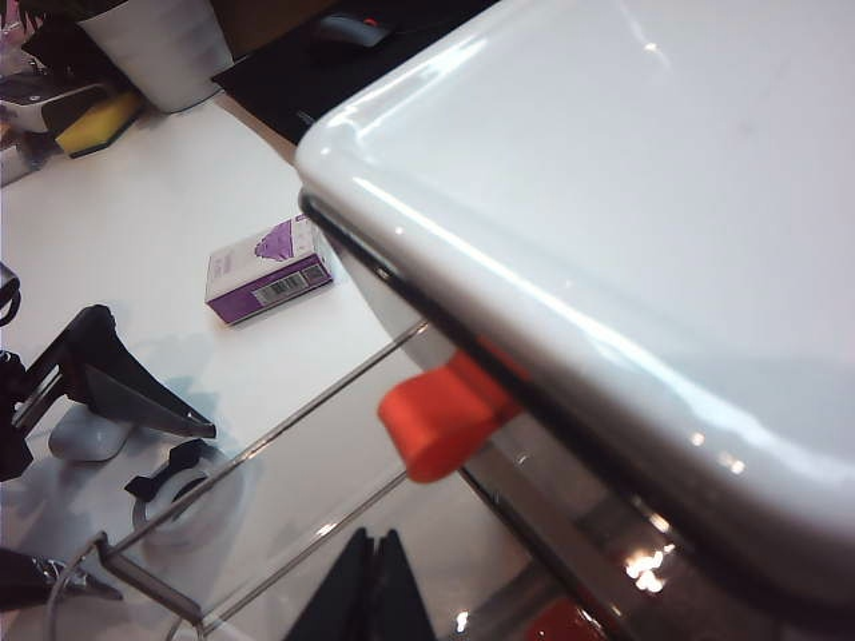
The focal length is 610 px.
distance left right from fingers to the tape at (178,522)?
Left 11.3 cm.
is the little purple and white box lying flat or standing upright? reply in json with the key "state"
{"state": "lying flat"}
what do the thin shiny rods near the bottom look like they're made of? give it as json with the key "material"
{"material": "metal"}
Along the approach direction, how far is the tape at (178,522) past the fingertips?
About 12.8 cm.
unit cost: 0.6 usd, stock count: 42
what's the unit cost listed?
the unit cost is 0.6 usd.
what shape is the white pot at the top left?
it's round and tapers in toward the bottom, like a bucket.
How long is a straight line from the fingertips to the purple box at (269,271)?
About 29.3 cm.
